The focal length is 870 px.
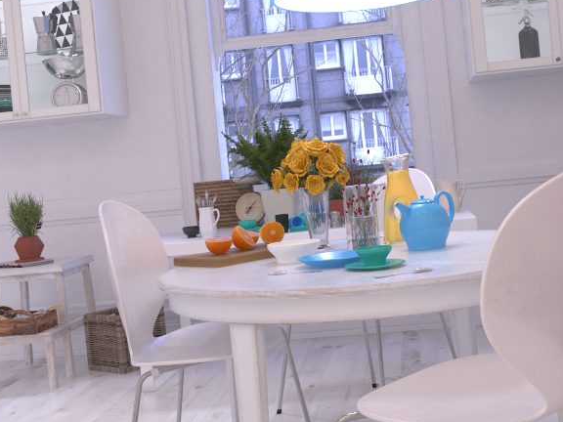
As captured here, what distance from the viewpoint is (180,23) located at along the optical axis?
4.58 metres

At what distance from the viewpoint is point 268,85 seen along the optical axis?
311 inches

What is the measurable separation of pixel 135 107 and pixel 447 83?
1.65m

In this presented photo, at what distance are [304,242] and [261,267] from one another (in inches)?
7.0

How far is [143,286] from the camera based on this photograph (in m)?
2.48

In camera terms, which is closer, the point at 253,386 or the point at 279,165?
the point at 253,386

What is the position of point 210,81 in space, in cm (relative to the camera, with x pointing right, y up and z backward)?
(-38, 69, -461)

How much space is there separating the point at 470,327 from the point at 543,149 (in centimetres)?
186

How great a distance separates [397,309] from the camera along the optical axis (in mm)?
1836

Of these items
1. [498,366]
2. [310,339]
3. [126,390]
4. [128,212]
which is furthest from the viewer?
[310,339]

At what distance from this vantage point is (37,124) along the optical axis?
463 cm

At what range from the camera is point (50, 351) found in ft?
13.1

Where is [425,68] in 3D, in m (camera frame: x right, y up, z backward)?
(0.74, 0.73, -4.40)

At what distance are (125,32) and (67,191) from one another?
91cm

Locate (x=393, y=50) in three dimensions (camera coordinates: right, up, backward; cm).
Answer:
(101, 145, -770)

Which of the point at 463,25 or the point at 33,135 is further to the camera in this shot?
the point at 33,135

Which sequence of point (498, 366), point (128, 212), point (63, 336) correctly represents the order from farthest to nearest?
point (63, 336)
point (128, 212)
point (498, 366)

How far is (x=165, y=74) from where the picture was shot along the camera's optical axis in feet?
15.1

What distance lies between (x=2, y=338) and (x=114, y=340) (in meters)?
0.50

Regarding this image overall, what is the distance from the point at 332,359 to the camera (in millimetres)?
3964

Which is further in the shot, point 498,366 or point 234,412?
point 234,412

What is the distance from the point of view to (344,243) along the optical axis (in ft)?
9.06

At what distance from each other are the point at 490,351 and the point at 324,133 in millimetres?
4282
